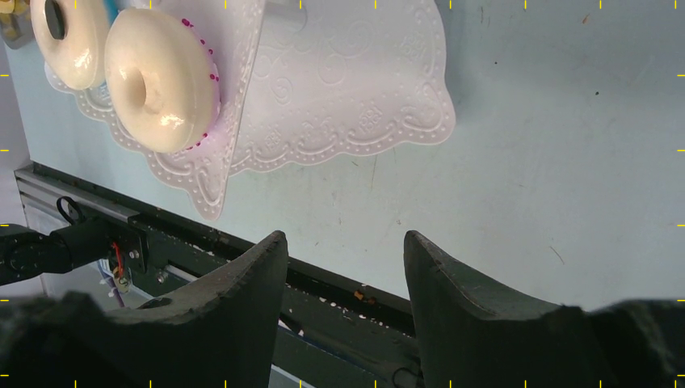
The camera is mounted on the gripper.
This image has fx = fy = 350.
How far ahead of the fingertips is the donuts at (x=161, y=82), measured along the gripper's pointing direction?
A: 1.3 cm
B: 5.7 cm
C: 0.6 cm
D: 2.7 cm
B
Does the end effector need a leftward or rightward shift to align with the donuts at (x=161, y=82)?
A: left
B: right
A
